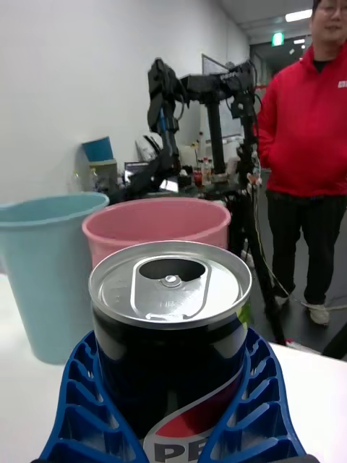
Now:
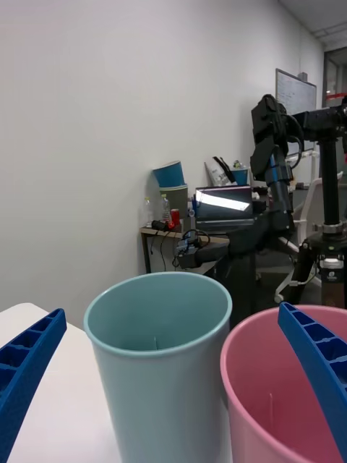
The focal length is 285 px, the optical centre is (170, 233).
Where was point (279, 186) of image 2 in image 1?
[167, 134]
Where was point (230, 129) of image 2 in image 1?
hidden
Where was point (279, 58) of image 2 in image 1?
[206, 45]
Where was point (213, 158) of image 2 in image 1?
[144, 136]
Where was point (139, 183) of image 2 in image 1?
[67, 156]
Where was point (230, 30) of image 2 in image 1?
[158, 10]
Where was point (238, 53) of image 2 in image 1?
[167, 35]
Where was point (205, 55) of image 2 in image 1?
[133, 33]
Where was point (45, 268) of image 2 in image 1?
out of view
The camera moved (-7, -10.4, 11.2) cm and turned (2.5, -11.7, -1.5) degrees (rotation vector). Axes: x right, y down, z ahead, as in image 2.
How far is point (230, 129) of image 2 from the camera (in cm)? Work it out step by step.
Same point in image 1: hidden, so can't triangulate
Depth ≈ 278.5 cm
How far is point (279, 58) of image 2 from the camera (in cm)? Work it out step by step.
Same point in image 1: (206, 45)
Lens distortion: small
With the camera's turn undone = (206, 45) rotated by (-2.5, 11.7, 1.5) degrees = (271, 55)
Shift in x = 271 - 279 = -8 px, too small to triangulate
Depth ≈ 362.2 cm
